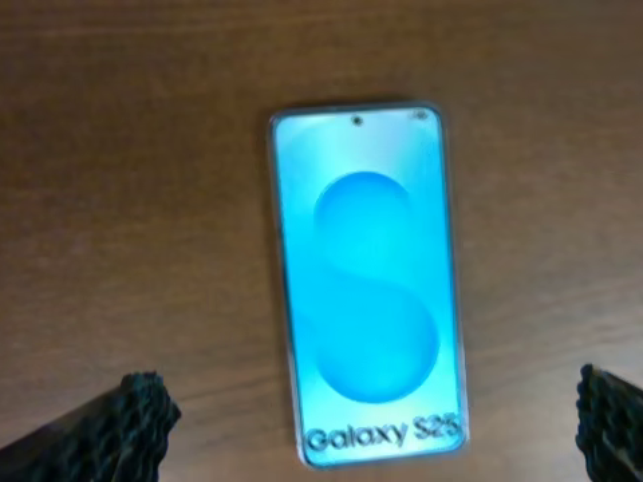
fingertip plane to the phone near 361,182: 0.098 m
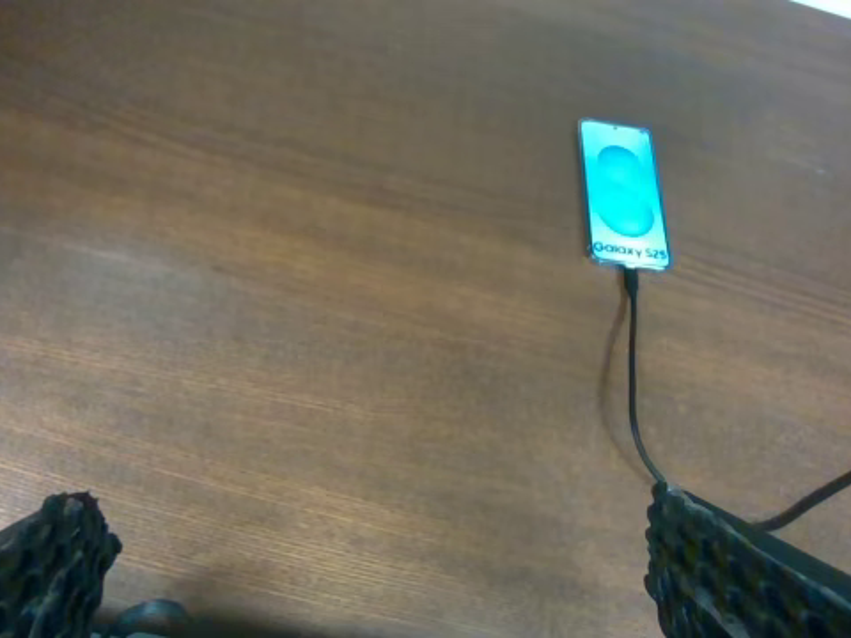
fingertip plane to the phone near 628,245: 0.383 m
